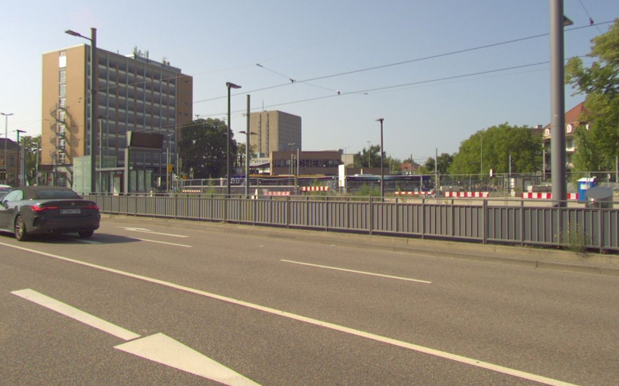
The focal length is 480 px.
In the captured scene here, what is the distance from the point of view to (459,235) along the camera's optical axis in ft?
35.4

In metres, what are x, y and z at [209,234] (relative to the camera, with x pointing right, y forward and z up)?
(-3.26, 15.33, -1.29)

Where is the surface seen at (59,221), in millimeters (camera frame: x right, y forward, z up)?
(-5838, 10817, -643)

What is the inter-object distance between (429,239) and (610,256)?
11.7 ft

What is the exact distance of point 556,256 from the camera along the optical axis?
949cm

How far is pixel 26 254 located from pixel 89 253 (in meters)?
1.23

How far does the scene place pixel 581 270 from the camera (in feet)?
28.9

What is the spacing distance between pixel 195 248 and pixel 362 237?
165 inches

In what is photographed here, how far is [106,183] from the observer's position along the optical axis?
4706 centimetres

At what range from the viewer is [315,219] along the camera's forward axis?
528 inches

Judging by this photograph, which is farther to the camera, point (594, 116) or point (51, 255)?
point (594, 116)

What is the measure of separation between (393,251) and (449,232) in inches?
52.1

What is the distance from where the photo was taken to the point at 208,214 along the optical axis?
1638cm

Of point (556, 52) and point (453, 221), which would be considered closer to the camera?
point (556, 52)

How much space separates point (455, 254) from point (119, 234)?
9960 millimetres

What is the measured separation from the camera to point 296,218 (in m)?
13.8

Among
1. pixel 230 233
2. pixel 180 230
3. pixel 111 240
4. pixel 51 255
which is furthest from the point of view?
pixel 180 230

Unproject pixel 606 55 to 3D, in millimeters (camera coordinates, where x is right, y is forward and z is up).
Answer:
(31289, 51833, 14131)

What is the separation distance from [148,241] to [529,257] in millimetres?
9118

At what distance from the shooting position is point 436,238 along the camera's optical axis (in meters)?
11.5

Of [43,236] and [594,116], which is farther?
[594,116]

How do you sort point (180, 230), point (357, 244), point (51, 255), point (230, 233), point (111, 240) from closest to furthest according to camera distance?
1. point (51, 255)
2. point (357, 244)
3. point (111, 240)
4. point (230, 233)
5. point (180, 230)

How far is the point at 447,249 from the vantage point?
1055 cm
